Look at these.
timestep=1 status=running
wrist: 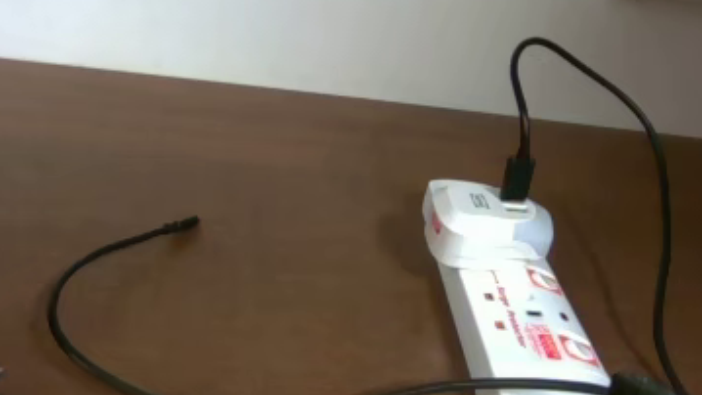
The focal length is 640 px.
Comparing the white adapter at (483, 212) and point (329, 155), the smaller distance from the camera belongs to the white adapter at (483, 212).
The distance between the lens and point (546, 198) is 0.529 meters.
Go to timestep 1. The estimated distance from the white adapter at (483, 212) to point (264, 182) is 0.171 meters.
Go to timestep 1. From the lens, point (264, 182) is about 0.469 meters away.
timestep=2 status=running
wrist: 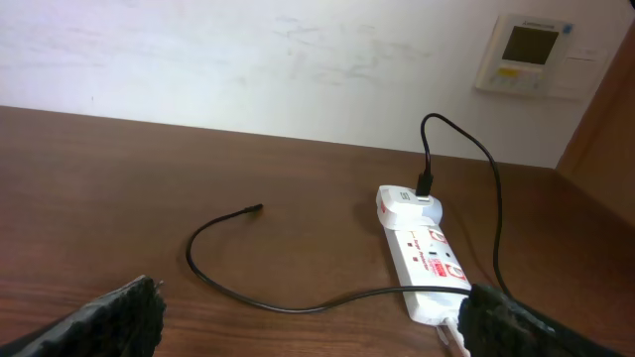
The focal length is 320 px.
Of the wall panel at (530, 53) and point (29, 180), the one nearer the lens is point (29, 180).
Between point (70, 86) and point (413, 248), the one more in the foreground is point (413, 248).
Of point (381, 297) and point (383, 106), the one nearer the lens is point (381, 297).
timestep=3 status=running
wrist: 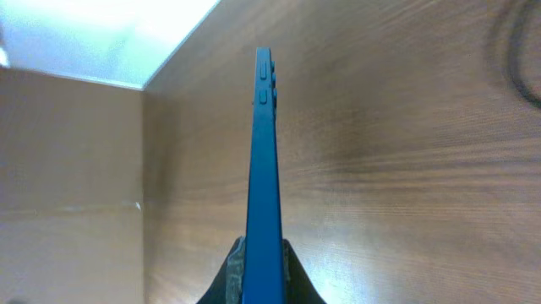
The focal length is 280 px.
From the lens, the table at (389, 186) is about 0.279 meters away.
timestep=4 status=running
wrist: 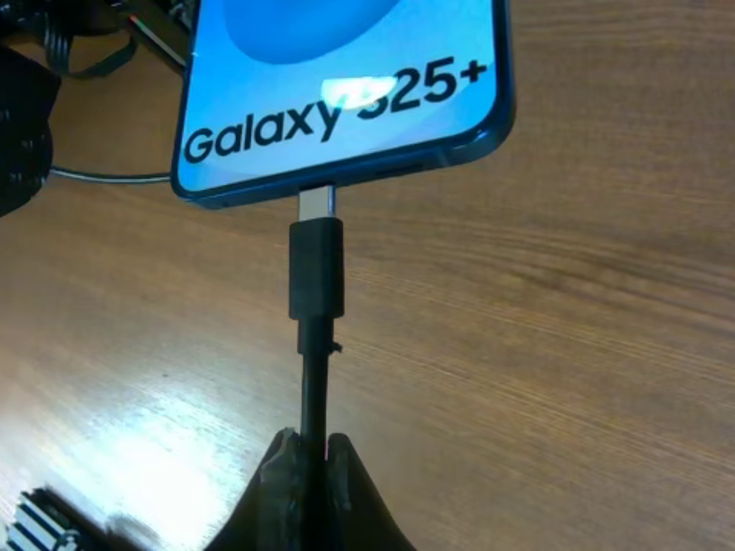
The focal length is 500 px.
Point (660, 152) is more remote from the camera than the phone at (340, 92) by 0.214 meters.
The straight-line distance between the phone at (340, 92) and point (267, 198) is 0.027 meters.
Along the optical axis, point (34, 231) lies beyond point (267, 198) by 0.460 meters.
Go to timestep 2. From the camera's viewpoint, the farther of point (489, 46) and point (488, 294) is point (489, 46).
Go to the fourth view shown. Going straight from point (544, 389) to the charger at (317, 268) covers 0.258 meters.
